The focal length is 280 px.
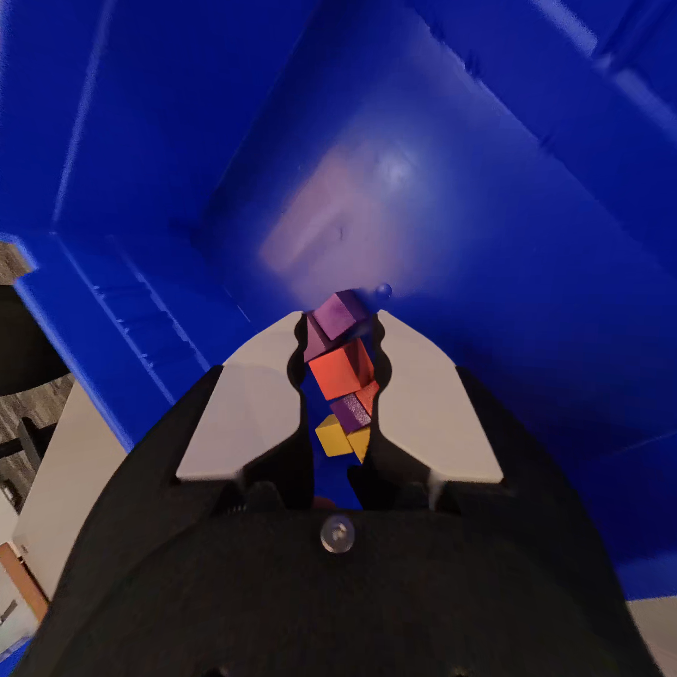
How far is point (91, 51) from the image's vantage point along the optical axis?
11.0 cm

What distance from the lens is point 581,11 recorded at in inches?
2.67

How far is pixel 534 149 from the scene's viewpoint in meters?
0.119

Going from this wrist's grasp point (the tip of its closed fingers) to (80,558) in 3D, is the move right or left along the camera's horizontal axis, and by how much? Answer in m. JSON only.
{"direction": "left", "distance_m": 0.045}

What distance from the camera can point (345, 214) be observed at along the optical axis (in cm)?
16.2

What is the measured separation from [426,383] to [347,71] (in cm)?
16.2

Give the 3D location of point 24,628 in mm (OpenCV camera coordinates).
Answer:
(-1078, 998, 976)

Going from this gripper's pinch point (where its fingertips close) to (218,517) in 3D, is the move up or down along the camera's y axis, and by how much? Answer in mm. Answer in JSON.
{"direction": "down", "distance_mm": 43}

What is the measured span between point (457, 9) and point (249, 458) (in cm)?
16.4

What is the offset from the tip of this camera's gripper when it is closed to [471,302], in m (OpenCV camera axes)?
(0.067, -0.008, 0.002)

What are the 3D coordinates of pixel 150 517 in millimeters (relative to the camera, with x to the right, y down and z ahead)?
(-36, 34, 55)

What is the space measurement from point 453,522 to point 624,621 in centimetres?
2.6

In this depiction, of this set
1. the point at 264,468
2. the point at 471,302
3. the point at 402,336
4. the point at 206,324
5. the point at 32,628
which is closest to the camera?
the point at 264,468

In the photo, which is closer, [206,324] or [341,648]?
[341,648]

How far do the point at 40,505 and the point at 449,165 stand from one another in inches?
42.28

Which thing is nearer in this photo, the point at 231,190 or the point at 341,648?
the point at 341,648

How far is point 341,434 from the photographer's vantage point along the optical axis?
0.173 metres

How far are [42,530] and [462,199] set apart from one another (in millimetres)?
1167

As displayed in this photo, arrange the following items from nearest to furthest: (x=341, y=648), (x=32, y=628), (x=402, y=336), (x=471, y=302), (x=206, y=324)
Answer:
(x=341, y=648)
(x=402, y=336)
(x=471, y=302)
(x=206, y=324)
(x=32, y=628)

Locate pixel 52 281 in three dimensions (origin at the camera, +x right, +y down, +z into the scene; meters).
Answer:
(-0.142, -0.028, 0.141)

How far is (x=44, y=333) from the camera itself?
0.638 metres

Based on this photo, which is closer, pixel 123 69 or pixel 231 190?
pixel 123 69

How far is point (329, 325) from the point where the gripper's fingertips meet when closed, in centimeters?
1.7

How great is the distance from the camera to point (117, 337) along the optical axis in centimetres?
14.7

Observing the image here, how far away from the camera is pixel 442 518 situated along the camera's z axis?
51mm

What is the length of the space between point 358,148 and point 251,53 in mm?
68

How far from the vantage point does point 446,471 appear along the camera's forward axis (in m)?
0.062
